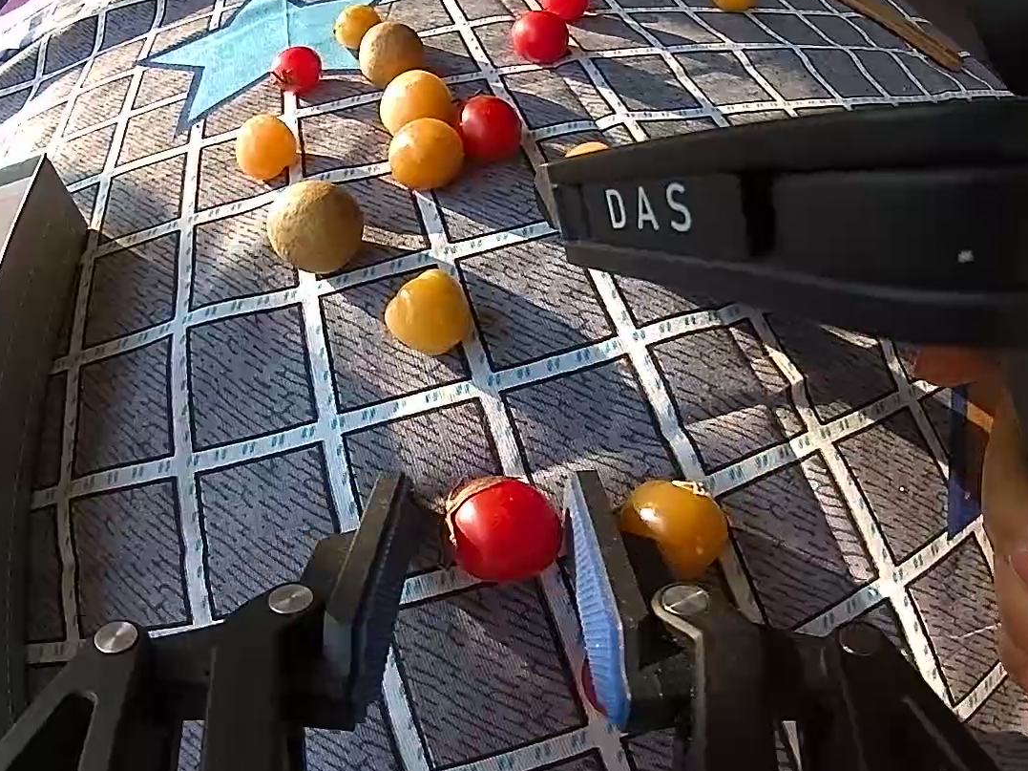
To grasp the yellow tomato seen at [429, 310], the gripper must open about 0.02 meters.
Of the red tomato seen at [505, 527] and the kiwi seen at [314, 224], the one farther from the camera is the kiwi.
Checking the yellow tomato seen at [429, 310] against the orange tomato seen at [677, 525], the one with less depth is the orange tomato.
